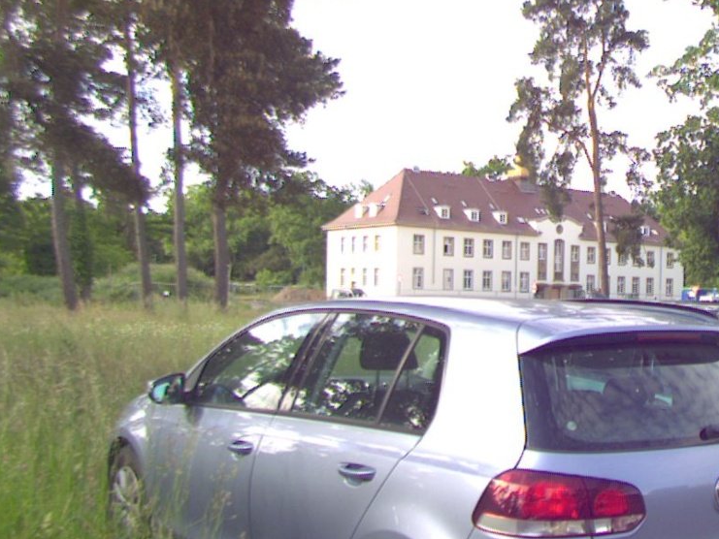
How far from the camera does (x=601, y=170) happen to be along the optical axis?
61962mm

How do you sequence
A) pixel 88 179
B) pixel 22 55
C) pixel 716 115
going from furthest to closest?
pixel 716 115 > pixel 22 55 > pixel 88 179

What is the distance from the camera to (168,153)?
8027mm

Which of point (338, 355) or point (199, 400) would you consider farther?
point (199, 400)

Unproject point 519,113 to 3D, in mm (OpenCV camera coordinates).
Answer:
(9970, -9372, 59847)

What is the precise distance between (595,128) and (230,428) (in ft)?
192

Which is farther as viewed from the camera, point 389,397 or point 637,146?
point 637,146

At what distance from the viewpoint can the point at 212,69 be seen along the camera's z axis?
960 cm

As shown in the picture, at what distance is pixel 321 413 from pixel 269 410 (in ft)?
1.35

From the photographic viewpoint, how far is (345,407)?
3.75m

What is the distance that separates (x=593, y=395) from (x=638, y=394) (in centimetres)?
21

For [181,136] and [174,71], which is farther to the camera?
[174,71]

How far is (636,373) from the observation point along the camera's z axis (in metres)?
3.38

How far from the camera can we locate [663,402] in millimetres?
3429

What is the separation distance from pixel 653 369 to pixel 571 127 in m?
60.6

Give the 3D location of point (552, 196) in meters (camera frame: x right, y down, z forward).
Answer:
(12.26, -4.51, 60.46)

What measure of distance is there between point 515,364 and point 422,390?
0.44 m

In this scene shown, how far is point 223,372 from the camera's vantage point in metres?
4.68

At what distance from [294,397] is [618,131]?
59499mm

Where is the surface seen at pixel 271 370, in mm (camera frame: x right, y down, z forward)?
(-356, 420, 4281)

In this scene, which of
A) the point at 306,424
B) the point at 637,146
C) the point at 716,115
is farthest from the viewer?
the point at 716,115

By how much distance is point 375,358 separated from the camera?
3786mm

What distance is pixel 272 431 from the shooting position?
4.02m
